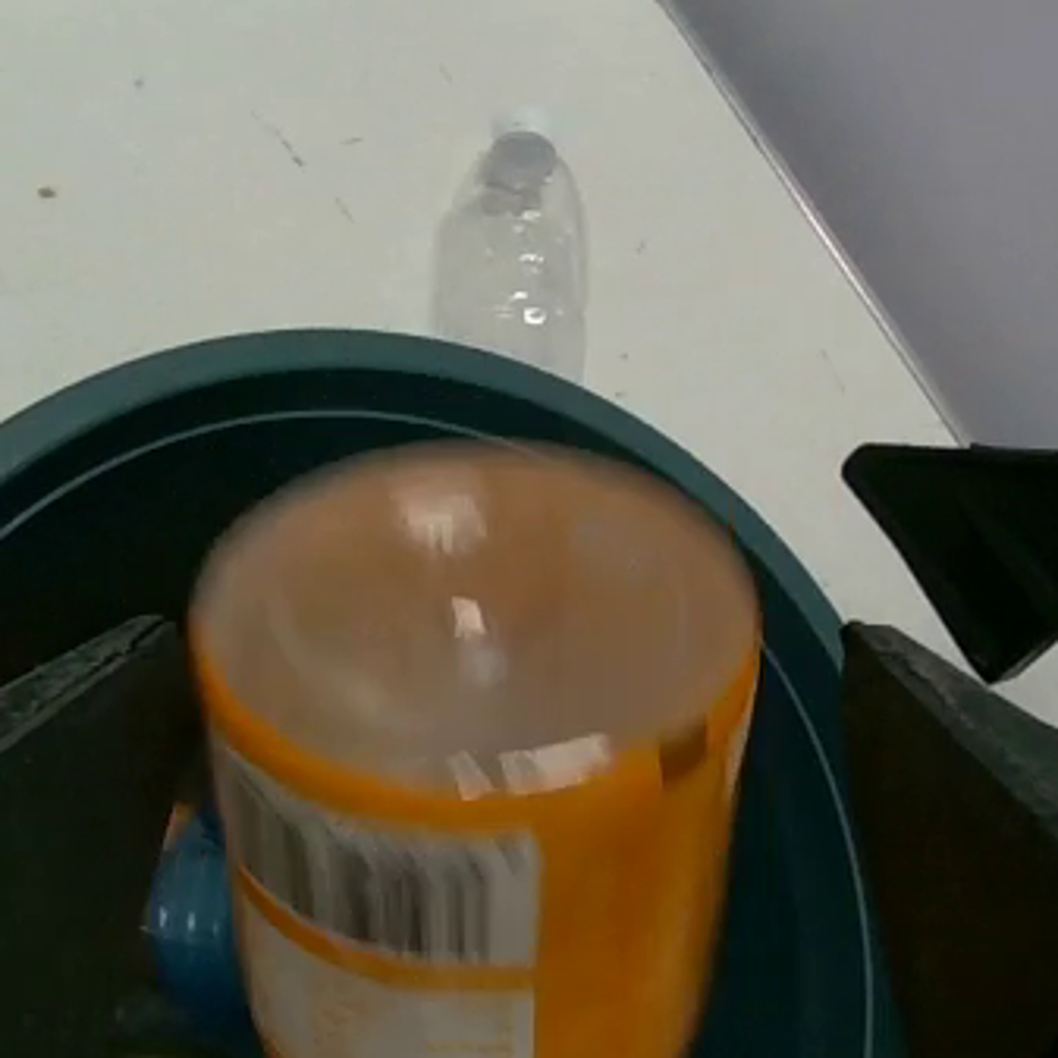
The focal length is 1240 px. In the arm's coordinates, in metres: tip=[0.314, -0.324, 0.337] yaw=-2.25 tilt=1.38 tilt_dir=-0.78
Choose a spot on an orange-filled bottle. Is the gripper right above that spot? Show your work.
Orange-filled bottle: at (434, 820)
Spot straight below the gripper: (72, 952)
Offset right in the image ≈ -0.017 m (measured parallel to the ground, though from here the point appears right of the landing spot)
Offset up in the image ≈ -0.027 m (measured parallel to the ground, though from here the point appears above the landing spot)
Image right, in the arm's axes = (cos(yaw), sin(yaw)) = (cos(-2.25), sin(-2.25)) = (-0.628, -0.778)
Image up, in the arm's axes = (-sin(yaw), cos(yaw)) = (0.778, -0.628)
Move = offset right × image right + offset up × image up = -0.017 × (-0.628, -0.778) + (-0.027) × (0.778, -0.628) = (-0.010, 0.030) m
New position = tip + move = (0.314, -0.324) + (-0.010, 0.030) = (0.304, -0.294) m
Length of the move = √((-0.010)² + 0.030²) = 0.032 m
Lined up (within 0.02 m)? 0.032 ≥ 0.02, so no
